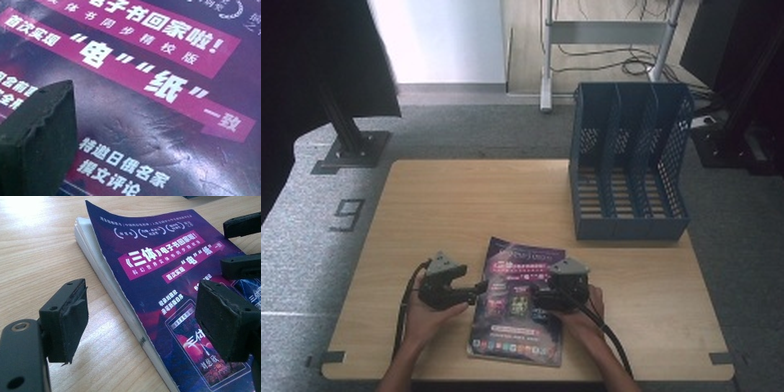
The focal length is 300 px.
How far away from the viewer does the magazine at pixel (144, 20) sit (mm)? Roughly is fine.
129 mm.
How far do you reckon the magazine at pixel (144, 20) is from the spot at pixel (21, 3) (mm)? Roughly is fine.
55 mm.
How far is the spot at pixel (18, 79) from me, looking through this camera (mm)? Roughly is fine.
119 mm.
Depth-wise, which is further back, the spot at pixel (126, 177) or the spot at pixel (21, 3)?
The spot at pixel (21, 3).
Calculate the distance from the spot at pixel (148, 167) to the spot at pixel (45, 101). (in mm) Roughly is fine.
41 mm.
